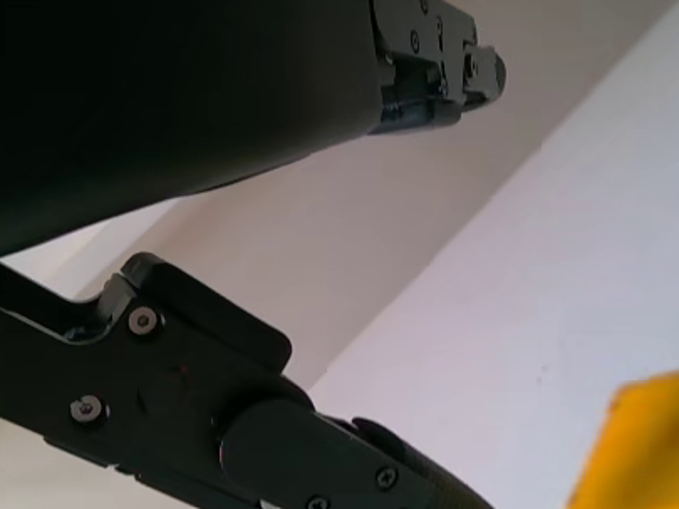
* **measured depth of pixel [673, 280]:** 26.9 cm
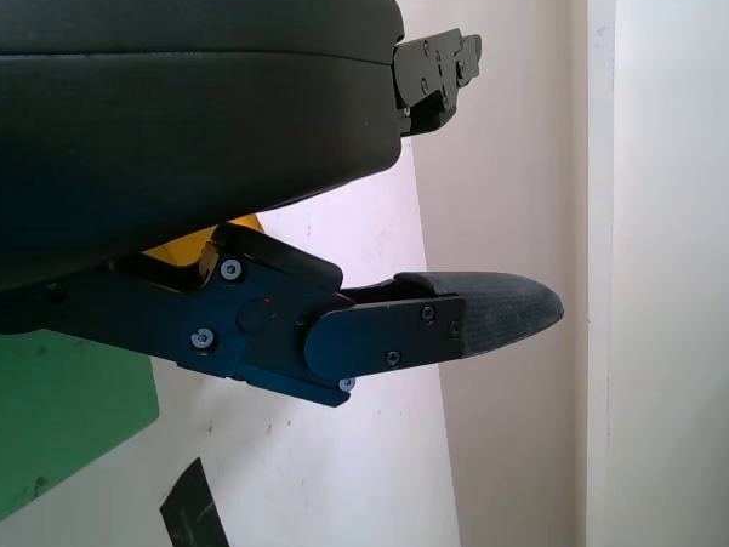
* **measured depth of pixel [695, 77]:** 53.1 cm
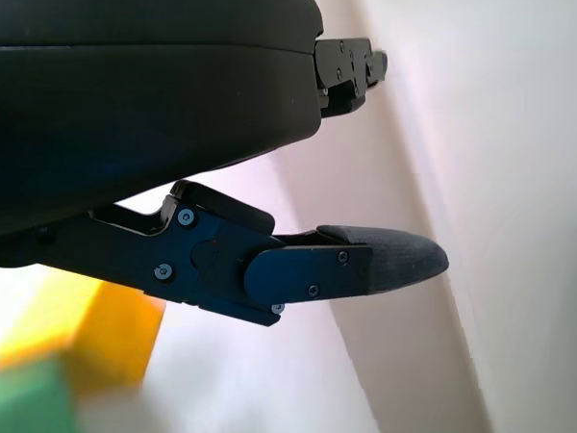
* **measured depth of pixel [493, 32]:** 56.0 cm
